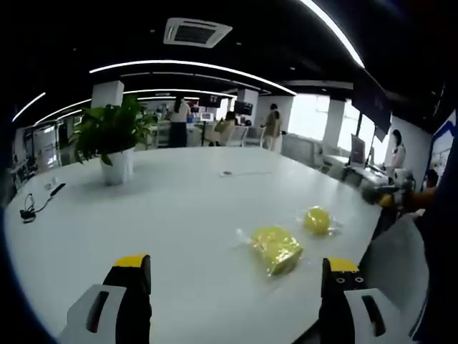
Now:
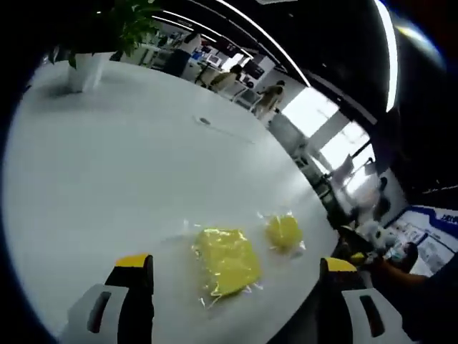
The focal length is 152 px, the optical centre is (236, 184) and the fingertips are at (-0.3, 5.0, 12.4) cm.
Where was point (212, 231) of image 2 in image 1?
[260, 230]
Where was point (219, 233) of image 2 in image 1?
[266, 231]
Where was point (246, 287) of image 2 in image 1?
[297, 264]
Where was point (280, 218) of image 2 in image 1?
[309, 212]
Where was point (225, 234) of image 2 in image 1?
[270, 230]
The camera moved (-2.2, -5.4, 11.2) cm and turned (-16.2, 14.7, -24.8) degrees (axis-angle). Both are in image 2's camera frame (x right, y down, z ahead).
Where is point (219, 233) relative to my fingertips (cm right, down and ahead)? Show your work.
Match in image 1: (266, 231)
Lens distortion: small
Corrected for the turn = (266, 231) rotated by (16.2, -14.7, 24.8) degrees = (215, 187)
Shift in y = 187 - 233 = -46 px
Pixels from centre = 187 - 184 = 3 px
Depth = (focal length · move down - pixels from centre · move ahead) / shift = (152 · (-5.4) - 3 · 11.2) / (-46) = (-820.8 - 33.6) / (-46) = -854.4 / (-46) = 18.6 cm
Right of the camera ≈ -2.2 cm
Down from the camera ≈ 6.3 cm
From the fingertips = (right, down, depth) - fingertips = (-2.2, 6.3, 18.6) - (-0.3, 5.0, 12.4) = (-1.9, 1.3, 6.2) cm
Is that point where the fingertips would close? no
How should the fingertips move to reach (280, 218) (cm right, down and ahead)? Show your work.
Match in image 1: (309, 212)
Lens distortion: too large to triangulate
Depth by eye ≈ 31.3 cm
Right of the camera ≈ 9.4 cm
Down from the camera ≈ 7.4 cm
From the fingertips = (right, down, depth) - fingertips = (9.4, 7.4, 31.3) - (-0.3, 5.0, 12.4) = (9.7, 2.4, 18.9) cm
Is that point where the fingertips would close? no
